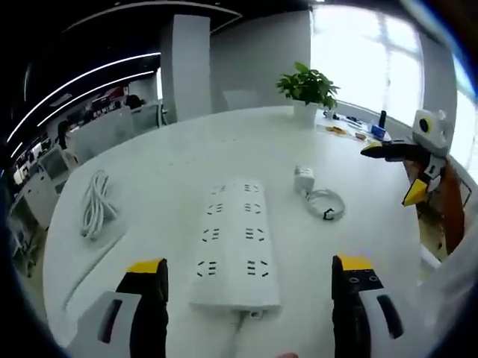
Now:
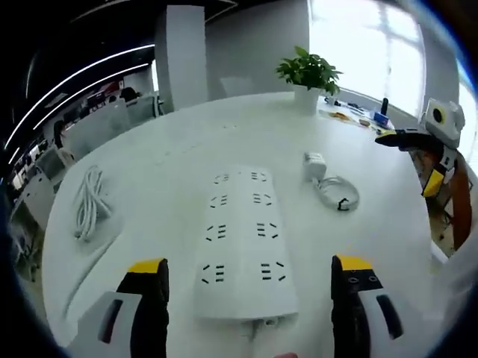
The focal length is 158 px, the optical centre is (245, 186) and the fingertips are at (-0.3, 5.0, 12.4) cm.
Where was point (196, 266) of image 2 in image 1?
[192, 262]
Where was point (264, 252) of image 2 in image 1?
[250, 252]
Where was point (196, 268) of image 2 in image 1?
[192, 264]
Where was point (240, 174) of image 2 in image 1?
[234, 186]
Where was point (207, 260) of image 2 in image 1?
[202, 257]
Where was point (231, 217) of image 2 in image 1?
[225, 222]
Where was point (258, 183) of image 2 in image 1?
[251, 194]
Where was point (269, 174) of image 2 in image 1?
[261, 186]
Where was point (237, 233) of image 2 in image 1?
[229, 236]
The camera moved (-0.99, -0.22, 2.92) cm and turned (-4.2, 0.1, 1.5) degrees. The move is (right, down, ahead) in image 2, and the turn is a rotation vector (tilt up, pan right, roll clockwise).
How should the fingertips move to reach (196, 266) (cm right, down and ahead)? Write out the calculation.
Same point in image 1: (192, 262)
Lens distortion: large, but it mostly cancels out here
Corrected for the turn = (192, 262) rotated by (4.2, -0.1, -1.5) degrees = (195, 250)
Parallax in y = 250 - 266 = -16 px
Pixels from centre = 250 - 186 = 64 px
Depth = (focal length * move down - pixels from centre * move ahead) / parallax = (158 * (-0.22) - 64 * 2.92) / (-16) = (-34.76 - 186.88) / (-16) = -221.64 / (-16) = 13.9 cm
Right of the camera ~ -4.9 cm
Down from the camera ~ 8.1 cm
Offset = (right, down, depth) - fingertips = (-4.9, 8.1, 13.9) - (-0.3, 5.0, 12.4) = (-4.6, 3.1, 1.5) cm
Is that point where the fingertips would close? no
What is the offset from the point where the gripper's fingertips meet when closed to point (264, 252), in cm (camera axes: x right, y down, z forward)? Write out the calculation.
Same point in image 1: (250, 252)
Lens distortion: small
Corrected for the turn = (250, 252) rotated by (4.2, -0.1, -1.5) degrees = (251, 239)
Parallax in x = 251 - 264 = -13 px
Pixels from centre = 251 - 245 = 6 px
Depth = (focal length * move right - pixels from centre * move ahead) / parallax = (158 * (-0.99) - 6 * 2.92) / (-13) = (-156.42 - 17.52) / (-13) = -173.94 / (-13) = 13.4 cm
Right of the camera ~ 1.6 cm
Down from the camera ~ 6.0 cm
Offset = (right, down, depth) - fingertips = (1.6, 6.0, 13.4) - (-0.3, 5.0, 12.4) = (1.9, 1.0, 1.0) cm
Is that point where the fingertips would close? maybe
